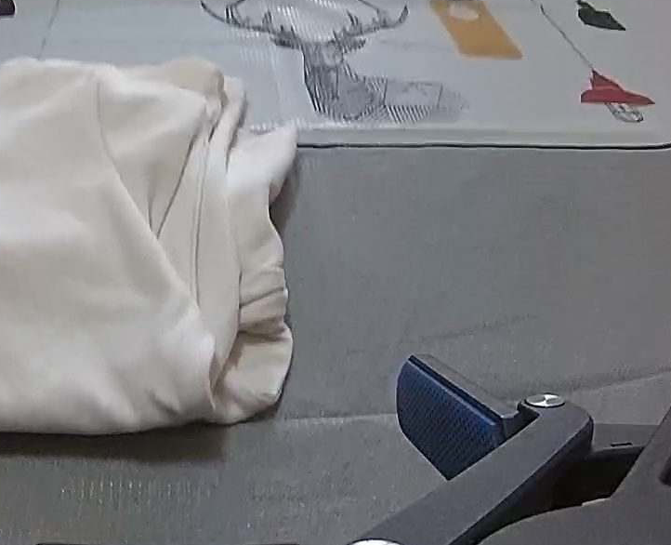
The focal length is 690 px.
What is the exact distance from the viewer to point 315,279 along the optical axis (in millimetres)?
368

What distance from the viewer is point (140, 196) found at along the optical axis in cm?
32.9

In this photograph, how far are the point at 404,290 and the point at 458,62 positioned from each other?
10.38 inches

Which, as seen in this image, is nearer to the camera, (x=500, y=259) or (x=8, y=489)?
(x=8, y=489)

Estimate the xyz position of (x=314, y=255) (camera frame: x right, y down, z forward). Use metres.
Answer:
(-0.011, -0.009, 0.380)

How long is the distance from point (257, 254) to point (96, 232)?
0.077 metres

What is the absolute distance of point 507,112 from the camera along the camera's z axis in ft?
1.665

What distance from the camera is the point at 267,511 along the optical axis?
0.275 m

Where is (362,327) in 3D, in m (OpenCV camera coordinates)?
(0.014, 0.028, 0.350)

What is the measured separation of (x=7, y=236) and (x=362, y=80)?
0.307m

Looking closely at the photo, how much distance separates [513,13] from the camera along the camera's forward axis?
639 mm

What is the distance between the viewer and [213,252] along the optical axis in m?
0.323

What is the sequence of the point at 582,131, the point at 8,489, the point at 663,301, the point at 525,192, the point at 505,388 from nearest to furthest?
the point at 8,489 → the point at 505,388 → the point at 663,301 → the point at 525,192 → the point at 582,131

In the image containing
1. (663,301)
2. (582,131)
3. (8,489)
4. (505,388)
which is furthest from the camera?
(582,131)

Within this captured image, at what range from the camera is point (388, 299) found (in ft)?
1.199

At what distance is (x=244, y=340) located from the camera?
0.330m

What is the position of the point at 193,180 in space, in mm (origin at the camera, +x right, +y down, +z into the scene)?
(-72, -47, 346)

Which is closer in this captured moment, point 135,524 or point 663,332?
point 135,524

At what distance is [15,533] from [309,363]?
0.507 ft

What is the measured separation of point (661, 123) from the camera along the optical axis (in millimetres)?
535

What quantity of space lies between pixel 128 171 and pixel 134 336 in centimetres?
9.9

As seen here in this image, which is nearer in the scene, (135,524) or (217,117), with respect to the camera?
(135,524)

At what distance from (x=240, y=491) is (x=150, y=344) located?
0.239 feet
